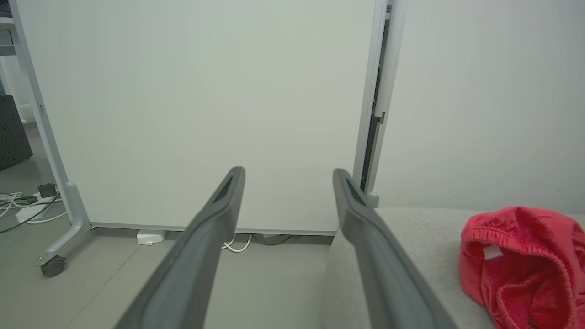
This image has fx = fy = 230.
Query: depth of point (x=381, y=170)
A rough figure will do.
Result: 69 cm
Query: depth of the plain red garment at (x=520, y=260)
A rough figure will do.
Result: 22 cm
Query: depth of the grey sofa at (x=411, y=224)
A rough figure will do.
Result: 39 cm
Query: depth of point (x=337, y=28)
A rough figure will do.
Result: 55 cm
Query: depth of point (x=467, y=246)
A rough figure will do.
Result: 25 cm
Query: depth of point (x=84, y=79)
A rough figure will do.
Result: 61 cm
